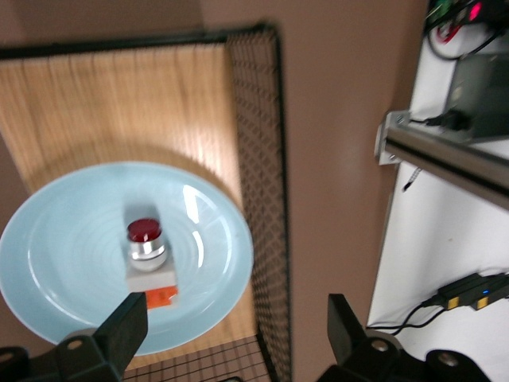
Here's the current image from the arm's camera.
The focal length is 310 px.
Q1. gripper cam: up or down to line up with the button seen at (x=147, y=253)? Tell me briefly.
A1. Up, in the image.

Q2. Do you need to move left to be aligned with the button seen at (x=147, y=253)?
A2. yes

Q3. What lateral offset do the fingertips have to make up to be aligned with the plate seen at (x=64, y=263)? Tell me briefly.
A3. 14.0 cm to the left.

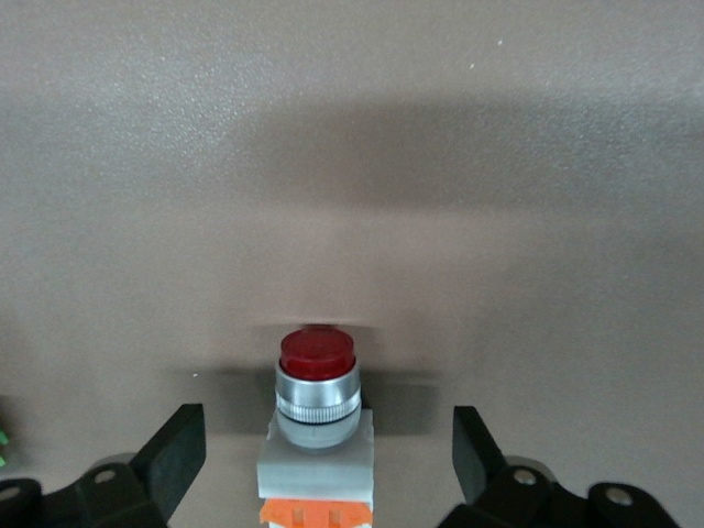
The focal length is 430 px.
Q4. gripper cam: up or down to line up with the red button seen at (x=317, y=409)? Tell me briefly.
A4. Up, in the image.

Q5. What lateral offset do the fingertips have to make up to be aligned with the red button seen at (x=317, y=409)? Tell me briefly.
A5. 0.1 cm to the left.

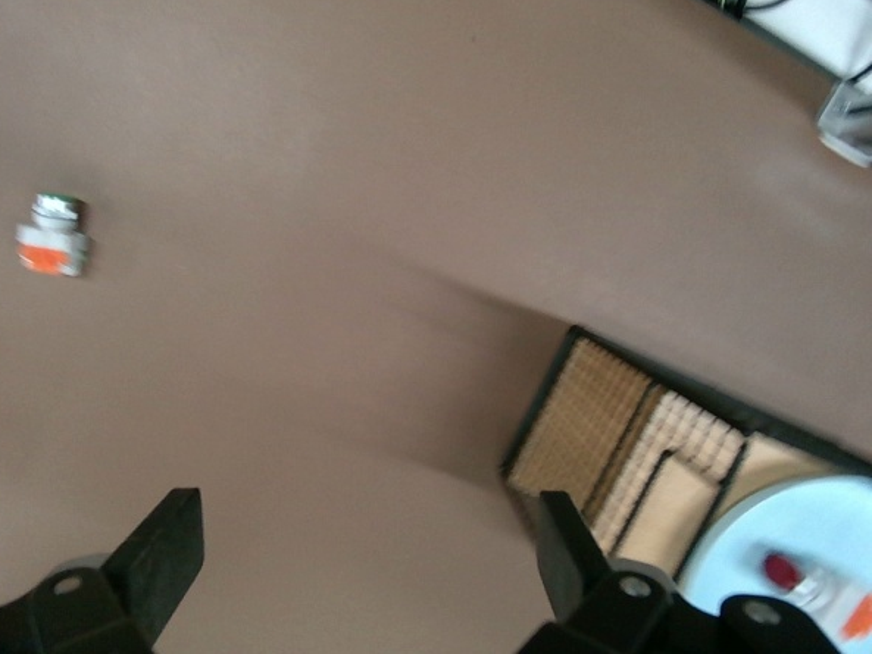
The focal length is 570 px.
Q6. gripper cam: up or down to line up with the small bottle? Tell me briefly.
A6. Up, in the image.

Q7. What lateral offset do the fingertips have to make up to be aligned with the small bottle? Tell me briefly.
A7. 27.3 cm to the left.

